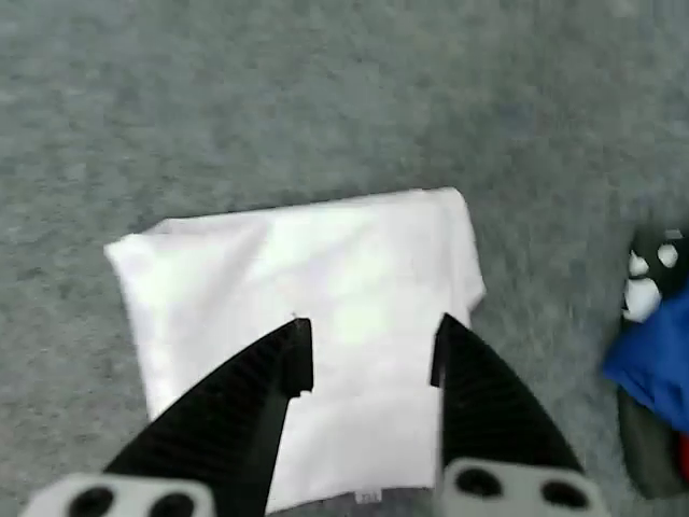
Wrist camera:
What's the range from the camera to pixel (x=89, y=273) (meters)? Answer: 0.243
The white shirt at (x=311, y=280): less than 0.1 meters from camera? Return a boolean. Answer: false
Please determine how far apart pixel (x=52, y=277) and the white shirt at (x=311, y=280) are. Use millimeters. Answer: 127
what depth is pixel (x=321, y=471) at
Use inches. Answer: 10.5
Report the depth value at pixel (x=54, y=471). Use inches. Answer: 9.8
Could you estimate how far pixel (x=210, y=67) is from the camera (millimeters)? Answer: 241
